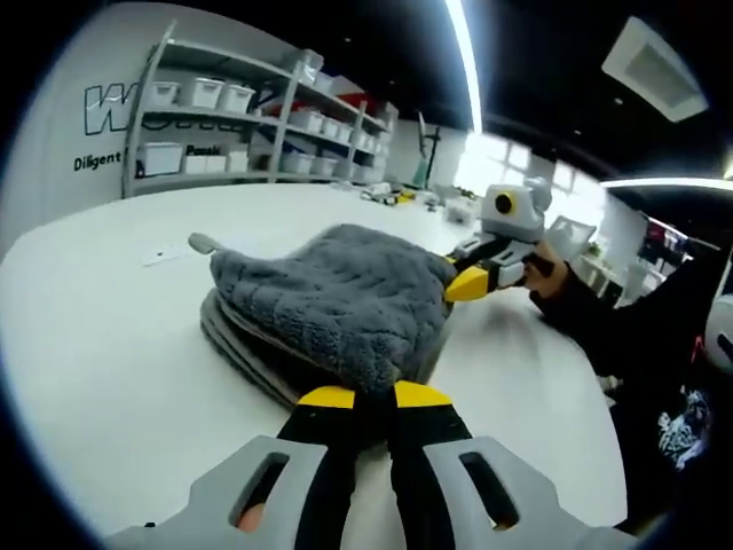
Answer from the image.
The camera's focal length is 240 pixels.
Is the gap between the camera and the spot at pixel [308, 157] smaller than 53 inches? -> no
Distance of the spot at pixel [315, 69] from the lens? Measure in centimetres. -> 201.7 centimetres
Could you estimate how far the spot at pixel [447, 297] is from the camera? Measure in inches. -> 8.0 inches
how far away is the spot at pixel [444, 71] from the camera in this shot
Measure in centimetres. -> 277.0 centimetres
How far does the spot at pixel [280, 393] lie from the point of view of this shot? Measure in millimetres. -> 126 millimetres
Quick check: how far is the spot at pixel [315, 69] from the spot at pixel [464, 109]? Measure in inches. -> 136.7 inches
